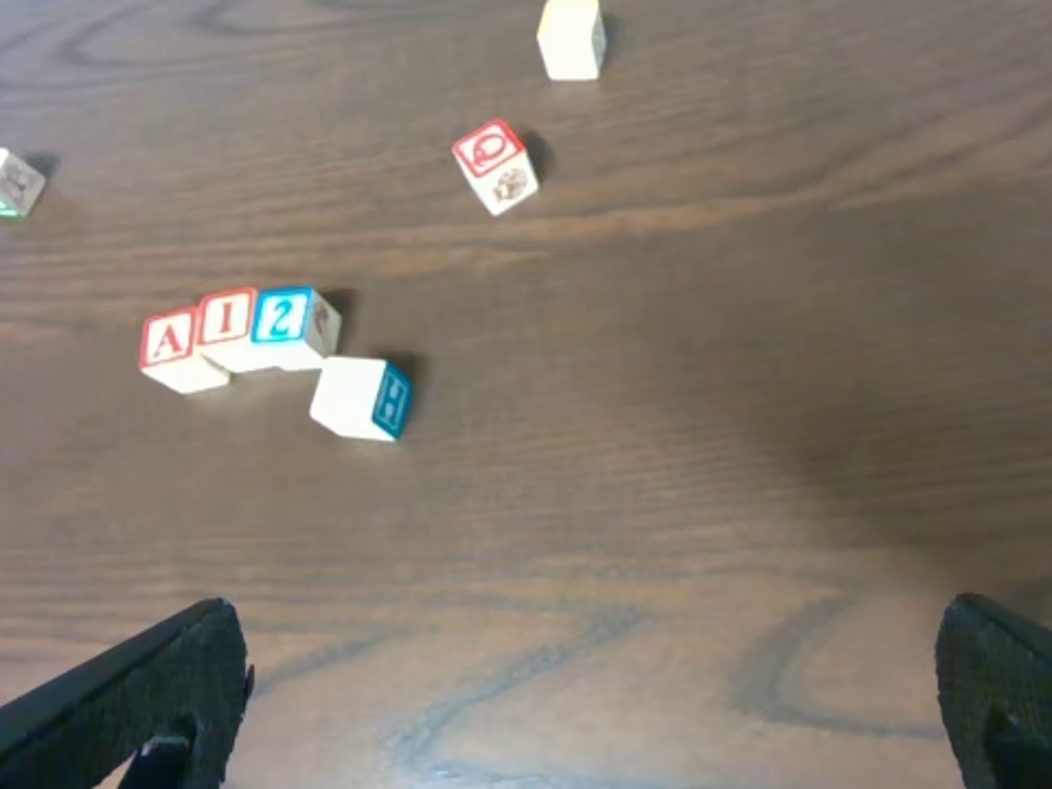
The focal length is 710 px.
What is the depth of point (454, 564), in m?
0.312
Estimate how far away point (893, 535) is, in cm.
28.2
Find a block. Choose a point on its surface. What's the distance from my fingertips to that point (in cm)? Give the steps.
Where the fingertips would meet: at (579, 652), depth ≈ 9.5 cm
Block: at (360, 404), depth ≈ 31.6 cm
Forward = object depth - fingertip depth = 31.6 - 9.5 = 22.1 cm
Right of the fingertips ≈ -9.8 cm
Down from the fingertips ≈ -2.9 cm
Distance = √(forward² + right² + down²) = √(22.1² + (-9.8)² + (-2.9)²) = 24.3 cm
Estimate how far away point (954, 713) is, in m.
0.090
